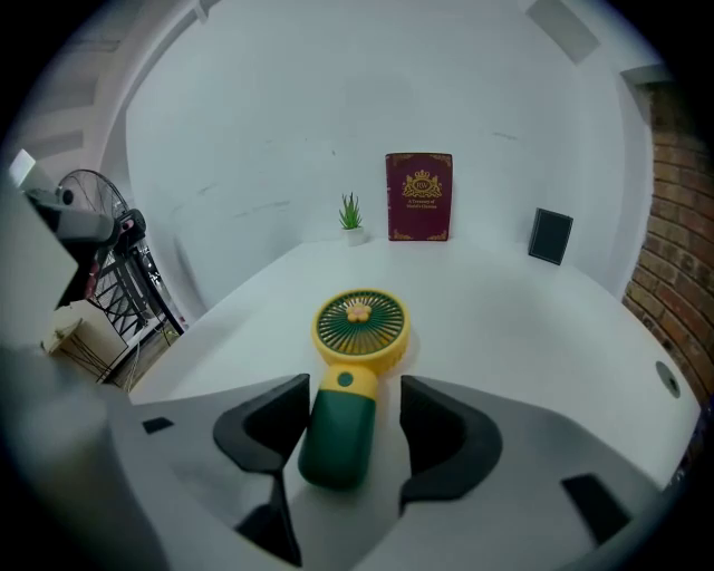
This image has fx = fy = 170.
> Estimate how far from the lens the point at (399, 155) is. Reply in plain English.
The point at (399, 155) sits 33.1 cm from the camera.
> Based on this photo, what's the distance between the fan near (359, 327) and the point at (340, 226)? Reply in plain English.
From the fan near (359, 327) to the point at (340, 226) it is 42.7 cm.
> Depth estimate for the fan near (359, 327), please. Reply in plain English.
The fan near (359, 327) sits 12.1 cm from the camera.
